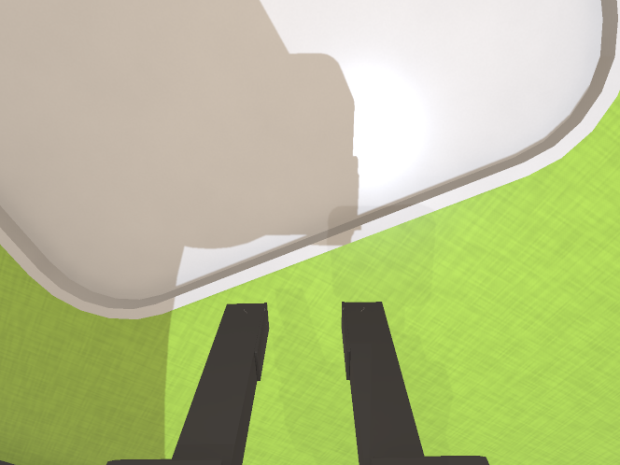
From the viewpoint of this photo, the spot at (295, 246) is 17.5 centimeters away.
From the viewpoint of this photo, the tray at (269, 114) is 15.2 centimeters away.
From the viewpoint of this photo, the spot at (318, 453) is 26.2 centimeters away.
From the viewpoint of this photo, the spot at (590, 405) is 23.6 centimeters away.
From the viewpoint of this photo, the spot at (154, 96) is 14.9 centimeters away.
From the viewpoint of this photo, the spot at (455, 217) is 17.7 centimeters away.
